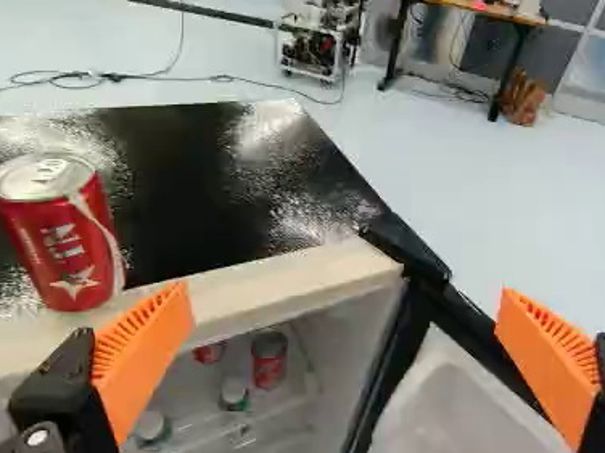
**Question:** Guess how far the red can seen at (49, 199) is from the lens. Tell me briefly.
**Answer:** Along the camera's viewing axis, the red can seen at (49, 199) is 27.3 cm out.

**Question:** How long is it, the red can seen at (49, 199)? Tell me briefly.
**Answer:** The span of the red can seen at (49, 199) along its longest direction is 13.0 cm.

